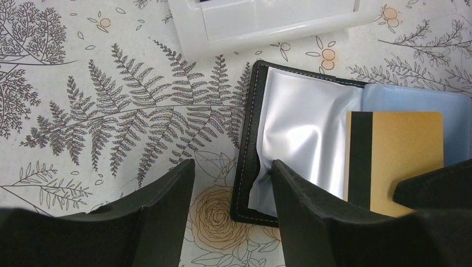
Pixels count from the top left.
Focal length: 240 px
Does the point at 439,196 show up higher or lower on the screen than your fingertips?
lower
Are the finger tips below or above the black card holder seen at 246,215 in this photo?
above
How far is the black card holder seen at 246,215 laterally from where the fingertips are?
right: 0.008 m
